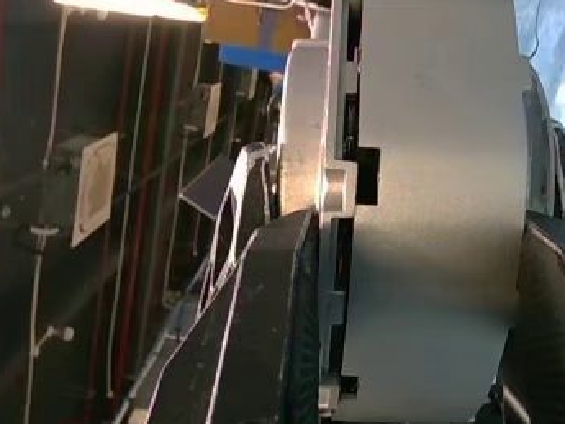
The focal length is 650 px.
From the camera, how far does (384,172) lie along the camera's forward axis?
0.280 feet

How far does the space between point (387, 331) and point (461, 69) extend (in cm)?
3.9

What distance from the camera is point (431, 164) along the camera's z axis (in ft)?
0.28

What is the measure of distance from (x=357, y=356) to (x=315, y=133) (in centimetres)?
3.4

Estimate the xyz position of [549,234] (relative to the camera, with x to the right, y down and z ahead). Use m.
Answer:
(0.033, 0.003, 0.078)

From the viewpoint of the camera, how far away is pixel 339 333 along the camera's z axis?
0.10m

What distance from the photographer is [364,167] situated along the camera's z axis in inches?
3.49

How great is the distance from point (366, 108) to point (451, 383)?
4.3cm

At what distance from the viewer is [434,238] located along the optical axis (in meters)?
0.09

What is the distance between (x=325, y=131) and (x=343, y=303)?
0.02m

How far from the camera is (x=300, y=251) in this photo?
0.262 feet

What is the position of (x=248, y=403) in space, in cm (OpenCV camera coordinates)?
(-0.3, 1.8, 6.3)

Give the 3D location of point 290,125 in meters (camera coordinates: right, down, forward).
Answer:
(0.002, -0.014, 0.101)

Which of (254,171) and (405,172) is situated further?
(254,171)

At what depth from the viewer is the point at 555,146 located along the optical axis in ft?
0.34

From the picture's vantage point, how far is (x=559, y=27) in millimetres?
401

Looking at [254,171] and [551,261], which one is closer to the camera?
[551,261]

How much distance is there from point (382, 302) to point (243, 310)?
0.083 feet

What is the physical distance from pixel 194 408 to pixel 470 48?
0.205ft

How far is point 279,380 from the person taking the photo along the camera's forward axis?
6.4cm
